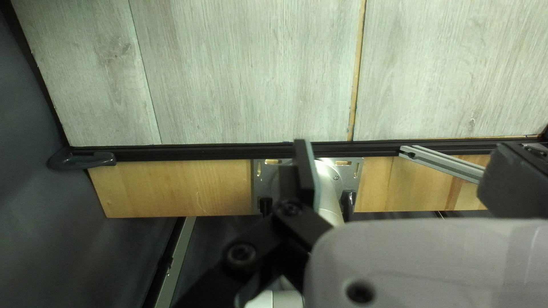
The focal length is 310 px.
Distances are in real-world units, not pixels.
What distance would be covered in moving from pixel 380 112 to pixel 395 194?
0.168 m

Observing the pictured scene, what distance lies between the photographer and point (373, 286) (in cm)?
6.6

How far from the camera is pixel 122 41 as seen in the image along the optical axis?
1.419 feet

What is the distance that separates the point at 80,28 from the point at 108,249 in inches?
15.19

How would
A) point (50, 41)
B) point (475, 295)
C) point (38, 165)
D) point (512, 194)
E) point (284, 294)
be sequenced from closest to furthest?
point (475, 295) → point (512, 194) → point (284, 294) → point (50, 41) → point (38, 165)

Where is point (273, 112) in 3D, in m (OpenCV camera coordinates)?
(0.002, -0.064, 0.481)

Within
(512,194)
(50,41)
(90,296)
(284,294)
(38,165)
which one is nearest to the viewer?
(512,194)

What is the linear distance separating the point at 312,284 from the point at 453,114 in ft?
1.634

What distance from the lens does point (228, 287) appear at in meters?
0.088

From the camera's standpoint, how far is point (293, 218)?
0.102 m

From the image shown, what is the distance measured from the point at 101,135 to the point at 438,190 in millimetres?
588

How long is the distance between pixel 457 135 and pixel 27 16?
65.7 cm

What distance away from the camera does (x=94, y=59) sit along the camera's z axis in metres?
0.445

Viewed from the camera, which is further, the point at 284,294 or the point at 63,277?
the point at 63,277

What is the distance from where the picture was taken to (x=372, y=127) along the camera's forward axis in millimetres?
491

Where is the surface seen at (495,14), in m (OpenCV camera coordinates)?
(0.297, -0.185, 0.407)

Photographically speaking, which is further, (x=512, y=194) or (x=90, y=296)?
(x=90, y=296)

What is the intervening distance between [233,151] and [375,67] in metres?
0.251

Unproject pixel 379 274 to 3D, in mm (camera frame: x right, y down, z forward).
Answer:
(24, 27, 68)

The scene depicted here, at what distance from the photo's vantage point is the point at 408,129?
0.491 meters

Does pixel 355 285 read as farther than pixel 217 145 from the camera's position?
No

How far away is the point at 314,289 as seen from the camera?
0.227 feet

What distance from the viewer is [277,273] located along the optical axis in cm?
10.5
